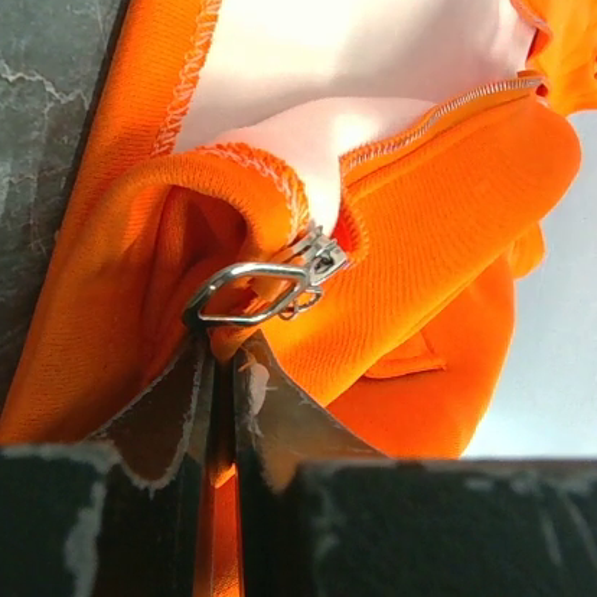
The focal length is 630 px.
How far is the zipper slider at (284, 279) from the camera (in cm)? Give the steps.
Actual span ≈ 3.4 cm
Edges: (191, 326), (342, 251)
Apparent span = sqrt((342 - 191)^2 + (326 - 251)^2) = 169 px
Depth = focal length * actual span / apparent span = 630 * 3.4 / 169 = 12.7 cm
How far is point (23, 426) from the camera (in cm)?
10.6
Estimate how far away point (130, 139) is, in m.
0.108
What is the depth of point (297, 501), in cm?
3.5
